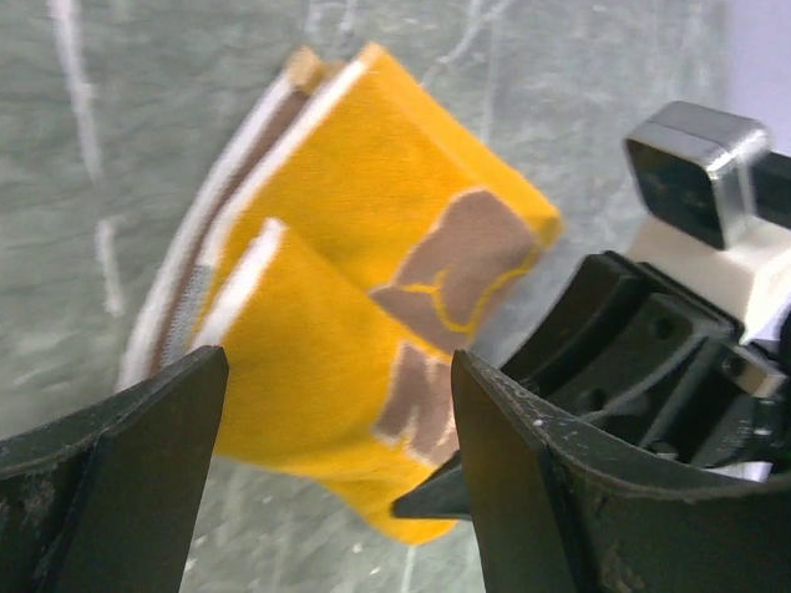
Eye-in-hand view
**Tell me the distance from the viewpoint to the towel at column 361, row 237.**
Approx. 21.0 centimetres

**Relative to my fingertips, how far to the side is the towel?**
0.7 centimetres right

